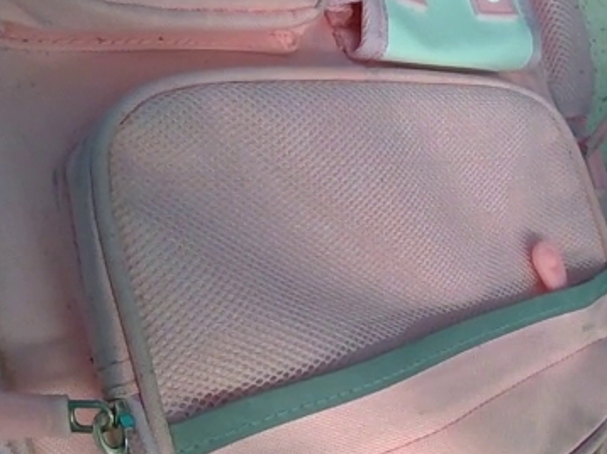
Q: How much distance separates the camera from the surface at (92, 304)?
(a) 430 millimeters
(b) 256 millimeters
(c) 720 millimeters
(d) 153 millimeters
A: d
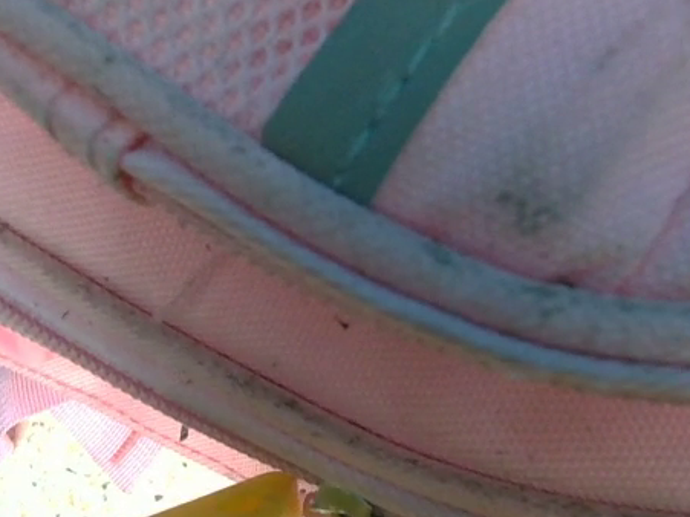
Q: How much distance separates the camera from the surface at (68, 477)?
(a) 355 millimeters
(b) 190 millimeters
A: b
